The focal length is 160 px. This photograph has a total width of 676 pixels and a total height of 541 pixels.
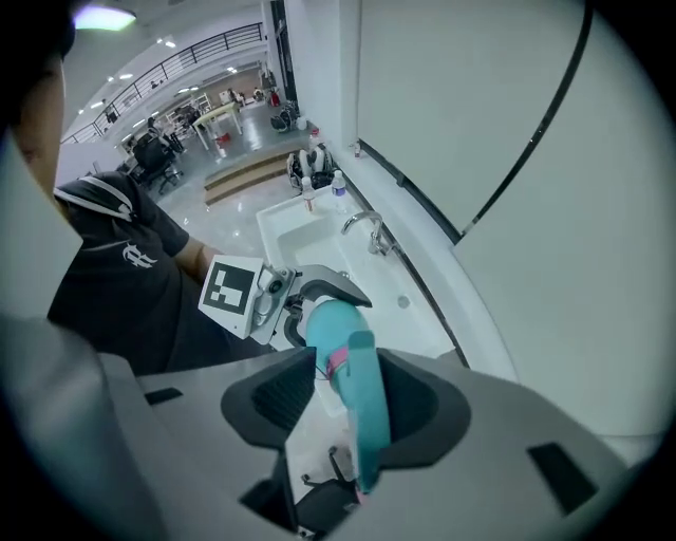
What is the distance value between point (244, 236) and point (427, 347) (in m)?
2.18

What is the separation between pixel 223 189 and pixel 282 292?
117.67 inches

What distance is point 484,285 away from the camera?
0.94 meters

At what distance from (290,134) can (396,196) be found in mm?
2738

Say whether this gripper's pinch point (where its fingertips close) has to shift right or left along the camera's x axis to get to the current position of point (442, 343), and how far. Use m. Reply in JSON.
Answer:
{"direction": "right", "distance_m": 0.394}

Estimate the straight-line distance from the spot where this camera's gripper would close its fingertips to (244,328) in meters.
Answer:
0.10

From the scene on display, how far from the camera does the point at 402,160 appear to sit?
4.151ft

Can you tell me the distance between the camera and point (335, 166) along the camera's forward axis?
210.9 centimetres

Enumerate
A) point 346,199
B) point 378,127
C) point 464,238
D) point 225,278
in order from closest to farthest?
point 225,278 < point 346,199 < point 464,238 < point 378,127

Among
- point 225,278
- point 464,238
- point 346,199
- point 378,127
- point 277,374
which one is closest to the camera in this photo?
point 277,374

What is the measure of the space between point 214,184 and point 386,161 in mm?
2736

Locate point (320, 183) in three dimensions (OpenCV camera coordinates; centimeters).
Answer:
(-29.8, -121.0, 203.7)

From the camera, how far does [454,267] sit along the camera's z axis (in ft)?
3.72

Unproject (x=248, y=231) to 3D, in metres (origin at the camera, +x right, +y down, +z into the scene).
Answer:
(-1.213, -0.500, 1.865)

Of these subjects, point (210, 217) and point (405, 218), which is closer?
point (405, 218)

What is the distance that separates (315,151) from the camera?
187.3 centimetres

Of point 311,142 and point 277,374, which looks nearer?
point 277,374

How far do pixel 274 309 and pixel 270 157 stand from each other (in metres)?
3.06

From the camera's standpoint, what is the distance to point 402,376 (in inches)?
2.89

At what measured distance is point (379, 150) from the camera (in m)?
1.51

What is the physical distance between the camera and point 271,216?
2.741 feet

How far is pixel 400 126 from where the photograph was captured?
1051 mm

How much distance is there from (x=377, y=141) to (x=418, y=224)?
1059mm

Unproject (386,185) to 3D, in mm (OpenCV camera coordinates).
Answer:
(481, -930, 1587)

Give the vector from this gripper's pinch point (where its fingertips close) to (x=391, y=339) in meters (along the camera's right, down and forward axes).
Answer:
(0.203, 0.224, 0.483)

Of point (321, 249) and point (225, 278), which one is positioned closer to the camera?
point (225, 278)

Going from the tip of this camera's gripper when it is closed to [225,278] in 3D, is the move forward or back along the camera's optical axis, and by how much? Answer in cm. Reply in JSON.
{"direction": "forward", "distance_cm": 5.0}
